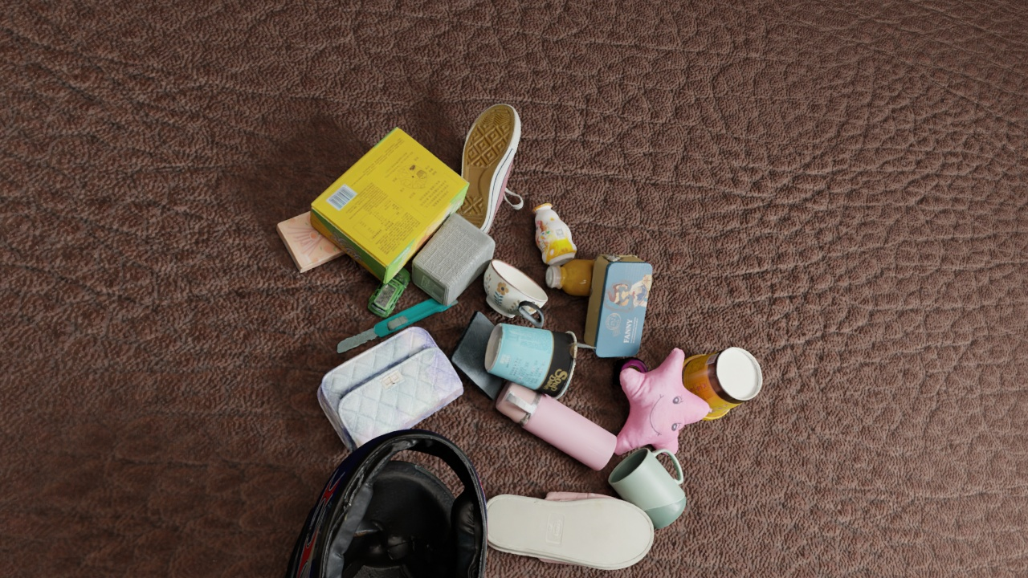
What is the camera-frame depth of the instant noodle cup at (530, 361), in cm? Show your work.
Edge pixels: (485, 349), (574, 367)
Actual size across the line of sight ≈ 14.1 cm
Size in the image = sqrt((574 - 485)^2 + (367 - 349)^2) = 91 px
Focal length ≈ 740 px
Distance = focal length * actual size / size in the image = 740 * 14.1 / 91 = 114.7 cm
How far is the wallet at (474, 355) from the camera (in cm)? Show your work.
Edge pixels: (459, 339), (505, 383)
Actual size across the line of sight ≈ 10.1 cm
Size in the image = sqrt((505 - 459)^2 + (383 - 339)^2) = 64 px
Distance = focal length * actual size / size in the image = 740 * 10.1 / 64 = 116.8 cm
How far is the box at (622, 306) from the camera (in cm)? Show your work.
Edge pixels: (625, 255), (611, 357)
Actual size across the line of sight ≈ 17.6 cm
Size in the image = sqrt((625 - 611)^2 + (357 - 255)^2) = 103 px
Distance = focal length * actual size / size in the image = 740 * 17.6 / 103 = 126.4 cm
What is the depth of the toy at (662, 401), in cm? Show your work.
Edge pixels: (674, 348), (673, 453)
Actual size across the line of sight ≈ 17.7 cm
Size in the image = sqrt((674 - 673)^2 + (453 - 348)^2) = 105 px
Distance = focal length * actual size / size in the image = 740 * 17.7 / 105 = 124.7 cm
